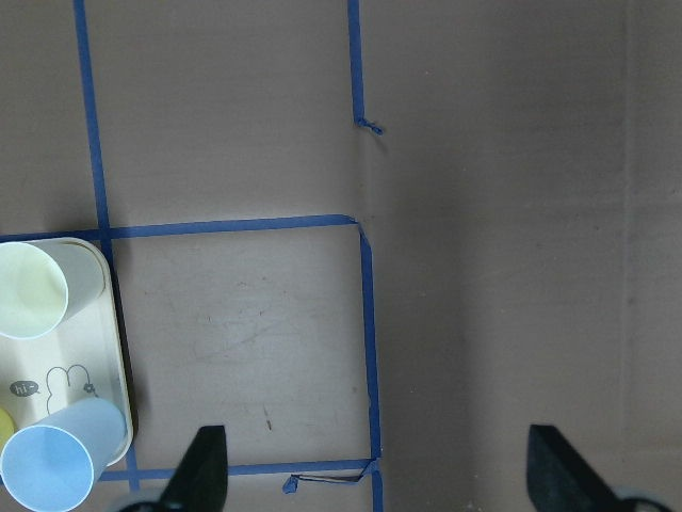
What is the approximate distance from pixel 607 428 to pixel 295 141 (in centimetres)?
40.4

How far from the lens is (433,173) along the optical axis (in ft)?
1.46

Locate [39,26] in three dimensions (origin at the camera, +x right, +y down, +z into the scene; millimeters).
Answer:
(-269, -202, 431)

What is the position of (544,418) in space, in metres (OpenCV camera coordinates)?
(0.191, 0.157, 0.474)

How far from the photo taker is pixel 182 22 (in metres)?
0.43

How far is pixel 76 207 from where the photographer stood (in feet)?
1.48

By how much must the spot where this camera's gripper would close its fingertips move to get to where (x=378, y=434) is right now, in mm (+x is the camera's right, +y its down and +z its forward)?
(20, 115, 316)

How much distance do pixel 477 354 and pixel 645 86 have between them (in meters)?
0.28

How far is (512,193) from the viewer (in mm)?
447

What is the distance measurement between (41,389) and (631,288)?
0.57 metres

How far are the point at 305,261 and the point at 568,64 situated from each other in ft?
0.96

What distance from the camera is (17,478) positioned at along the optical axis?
405mm

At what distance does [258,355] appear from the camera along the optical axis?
1.536 ft

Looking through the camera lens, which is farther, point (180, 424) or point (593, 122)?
point (180, 424)

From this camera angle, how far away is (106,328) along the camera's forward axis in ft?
1.52

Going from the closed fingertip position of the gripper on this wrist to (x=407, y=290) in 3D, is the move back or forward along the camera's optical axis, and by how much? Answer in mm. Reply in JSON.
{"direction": "forward", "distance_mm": 299}

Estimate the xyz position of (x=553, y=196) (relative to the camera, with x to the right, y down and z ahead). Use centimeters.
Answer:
(18.9, -5.3, 44.7)

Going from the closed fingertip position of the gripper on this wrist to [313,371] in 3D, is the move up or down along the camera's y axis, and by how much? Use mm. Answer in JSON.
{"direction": "down", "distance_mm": 52}

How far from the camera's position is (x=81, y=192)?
1.478 ft

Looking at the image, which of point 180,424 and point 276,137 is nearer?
point 276,137

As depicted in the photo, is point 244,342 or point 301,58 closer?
point 301,58

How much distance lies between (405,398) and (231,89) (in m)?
0.33

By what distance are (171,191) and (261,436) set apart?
0.815ft

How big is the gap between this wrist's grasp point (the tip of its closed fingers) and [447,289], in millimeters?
311

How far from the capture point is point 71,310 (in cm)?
40.9
